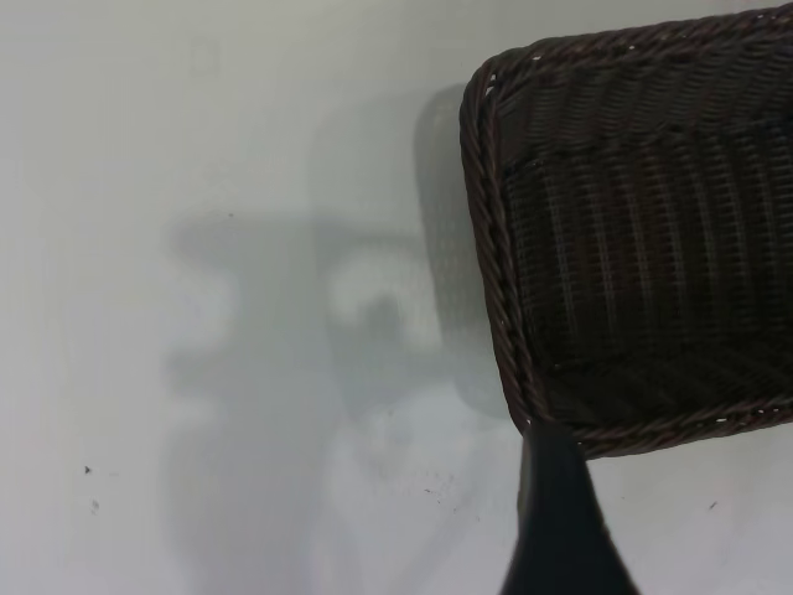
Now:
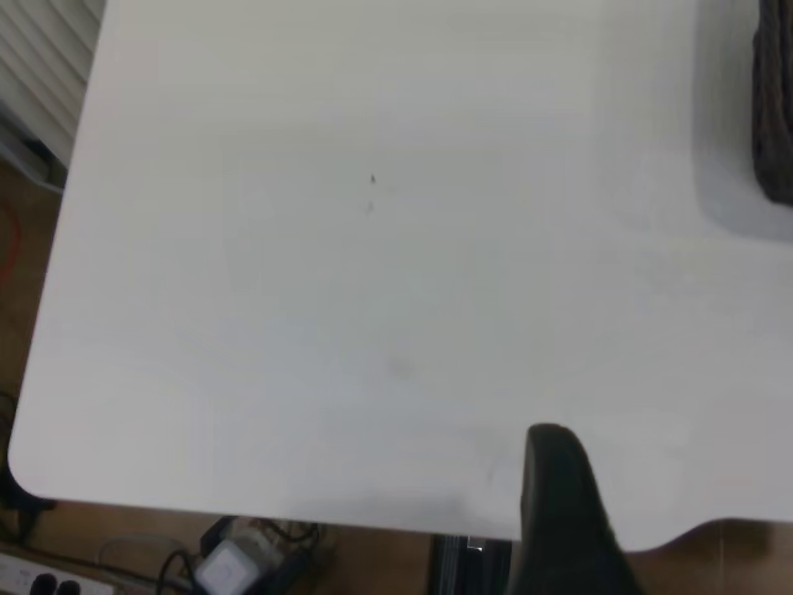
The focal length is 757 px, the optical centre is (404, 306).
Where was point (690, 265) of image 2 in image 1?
[462, 468]
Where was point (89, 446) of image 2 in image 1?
out of view
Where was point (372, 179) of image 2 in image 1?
[83, 468]
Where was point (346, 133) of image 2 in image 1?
[31, 419]
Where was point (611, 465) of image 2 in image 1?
out of view
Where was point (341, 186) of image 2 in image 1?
[47, 488]
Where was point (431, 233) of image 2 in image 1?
[175, 514]
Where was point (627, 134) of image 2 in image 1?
[367, 333]
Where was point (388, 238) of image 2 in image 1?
[125, 536]
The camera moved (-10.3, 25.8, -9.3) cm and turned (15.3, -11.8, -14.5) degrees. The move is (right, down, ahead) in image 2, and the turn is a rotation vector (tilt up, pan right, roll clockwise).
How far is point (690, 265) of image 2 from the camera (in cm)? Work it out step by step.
Same point in image 1: (462, 468)
Lens distortion: small
With the camera's turn undone = (462, 468) rotated by (-15.3, 11.8, 14.5) degrees = (560, 739)
Parallax in y = 739 - 265 = 474 px
Pixels from centre = 739 - 306 = 433 px
Depth = (focal length * move down - pixels from centre * move ahead) / parallax = (757 * 25.8 - 433 * (-9.3)) / 474 = (19530.6 - (-4026.9)) / 474 = 23557.5 / 474 = 49.7 cm
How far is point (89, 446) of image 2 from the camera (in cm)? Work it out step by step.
Same point in image 1: out of view, so can't triangulate
Depth ~ 48.6 cm
